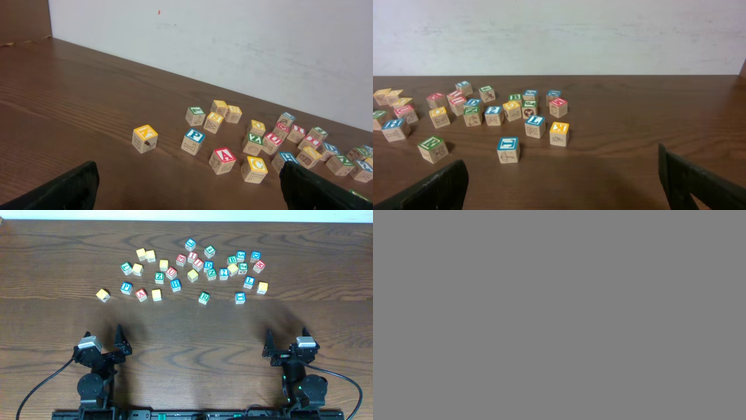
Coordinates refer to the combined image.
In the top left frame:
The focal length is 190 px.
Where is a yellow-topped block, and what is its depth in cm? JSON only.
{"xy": [255, 168], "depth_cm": 30.4}
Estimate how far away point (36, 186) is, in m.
0.228
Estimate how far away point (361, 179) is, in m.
0.386
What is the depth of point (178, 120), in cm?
41.3
